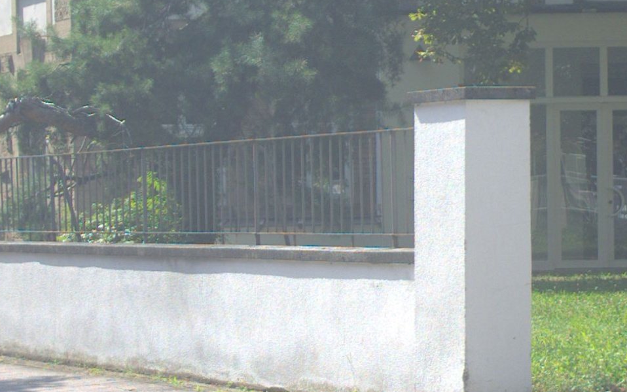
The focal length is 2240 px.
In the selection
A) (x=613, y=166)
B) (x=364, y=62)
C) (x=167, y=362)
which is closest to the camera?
(x=167, y=362)

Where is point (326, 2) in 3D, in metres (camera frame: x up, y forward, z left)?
(2.28, 26.62, -0.15)

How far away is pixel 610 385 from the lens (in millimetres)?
13816

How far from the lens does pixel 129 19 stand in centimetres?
2816

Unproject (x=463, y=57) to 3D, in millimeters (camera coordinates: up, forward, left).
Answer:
(1803, 29416, -1956)

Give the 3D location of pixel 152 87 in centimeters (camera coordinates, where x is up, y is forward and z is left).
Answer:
(129, 2681, 192)

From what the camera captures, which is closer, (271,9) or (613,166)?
(271,9)

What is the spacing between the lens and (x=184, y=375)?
1666cm

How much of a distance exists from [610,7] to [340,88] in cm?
876

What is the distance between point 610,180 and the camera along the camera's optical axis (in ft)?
113

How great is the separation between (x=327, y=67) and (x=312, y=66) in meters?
0.28

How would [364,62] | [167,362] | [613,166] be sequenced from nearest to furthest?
1. [167,362]
2. [364,62]
3. [613,166]

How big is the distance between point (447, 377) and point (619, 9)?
21708 millimetres

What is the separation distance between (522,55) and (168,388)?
12209 millimetres

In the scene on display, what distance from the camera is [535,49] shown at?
2826 centimetres

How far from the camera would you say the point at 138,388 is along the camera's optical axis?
1623cm

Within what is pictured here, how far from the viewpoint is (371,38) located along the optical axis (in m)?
26.8

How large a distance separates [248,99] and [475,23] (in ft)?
9.41

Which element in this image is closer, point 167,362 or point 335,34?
point 167,362

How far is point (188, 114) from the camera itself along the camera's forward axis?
27586mm

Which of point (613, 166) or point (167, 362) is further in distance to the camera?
point (613, 166)

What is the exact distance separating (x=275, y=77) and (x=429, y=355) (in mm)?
13729

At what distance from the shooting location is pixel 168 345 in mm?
16959
